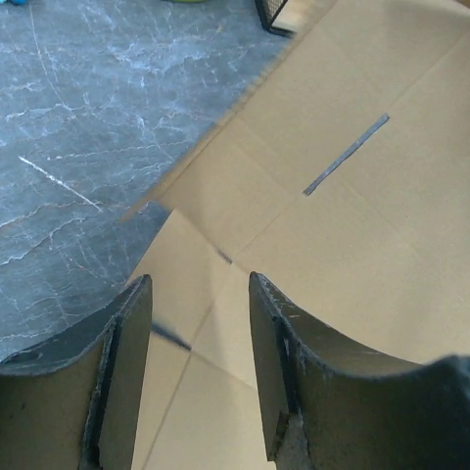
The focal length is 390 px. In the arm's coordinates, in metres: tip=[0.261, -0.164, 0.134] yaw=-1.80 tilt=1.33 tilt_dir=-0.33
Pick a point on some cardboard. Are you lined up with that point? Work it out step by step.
Cardboard: at (396, 252)
Going straight down, the gripper lands at: (126, 336)
Error right in the image ≈ 0.142 m
Error up in the image ≈ 0.046 m
Image right, in the arm's axes = (cos(yaw), sin(yaw)) = (cos(-1.80), sin(-1.80)) = (-0.227, -0.974)
Image up, in the arm's axes = (-sin(yaw), cos(yaw)) = (0.974, -0.227)
Move = error right × image right + error up × image up = 0.142 × (-0.227, -0.974) + 0.046 × (0.974, -0.227) = (0.013, -0.149) m
New position = tip + move = (0.261, -0.164) + (0.013, -0.149) = (0.274, -0.313) m
Distance to move = √(0.013² + (-0.149)²) = 0.150 m
Lined up (within 0.02 m)? 0.150 ≥ 0.02, so no
